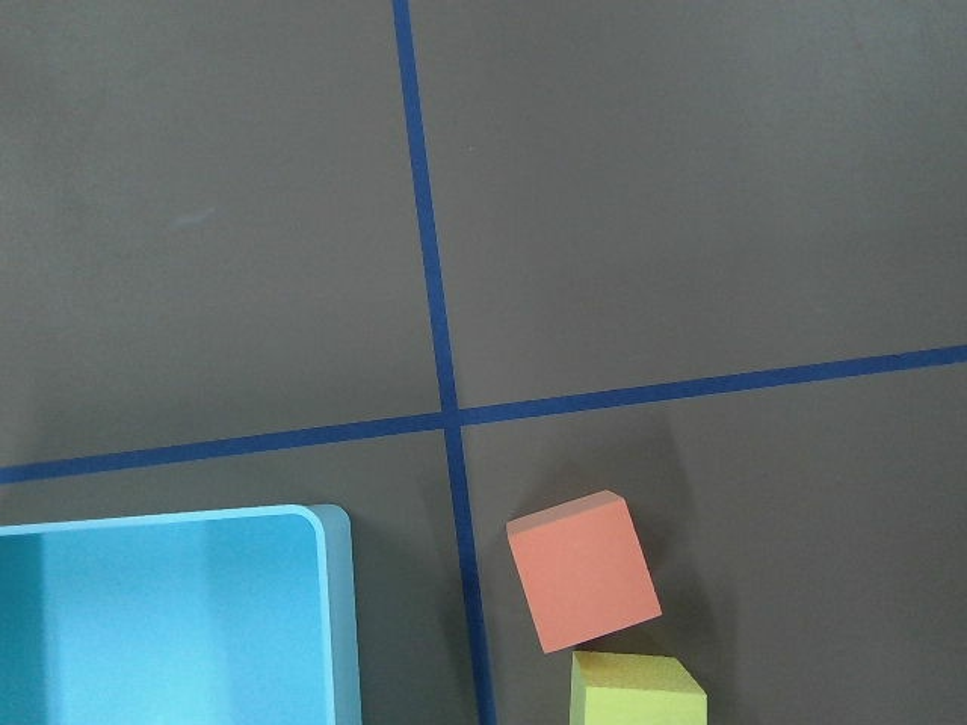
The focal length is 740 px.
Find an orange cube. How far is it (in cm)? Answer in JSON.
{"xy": [576, 550], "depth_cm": 36.3}
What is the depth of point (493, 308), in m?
0.440
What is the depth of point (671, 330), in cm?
43.7
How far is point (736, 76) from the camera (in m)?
0.455
